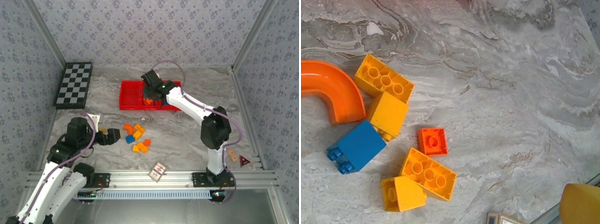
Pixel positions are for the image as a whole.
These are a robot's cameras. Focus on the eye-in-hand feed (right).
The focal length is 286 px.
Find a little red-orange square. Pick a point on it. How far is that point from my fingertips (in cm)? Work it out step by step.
Where the fingertips would meet: pixel (416, 201), depth ≈ 9.3 cm
Little red-orange square: pixel (432, 141), depth ≈ 32.8 cm
Forward = object depth - fingertip depth = 32.8 - 9.3 = 23.5 cm
Right of the fingertips ≈ 2.2 cm
Down from the fingertips ≈ 1.8 cm
Straight-line distance = √(forward² + right² + down²) = √(23.5² + 2.2² + 1.8²) = 23.7 cm
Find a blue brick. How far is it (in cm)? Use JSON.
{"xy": [358, 147], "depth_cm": 25.7}
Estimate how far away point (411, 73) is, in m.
0.35
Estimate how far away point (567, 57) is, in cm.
57.2
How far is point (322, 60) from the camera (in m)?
0.30
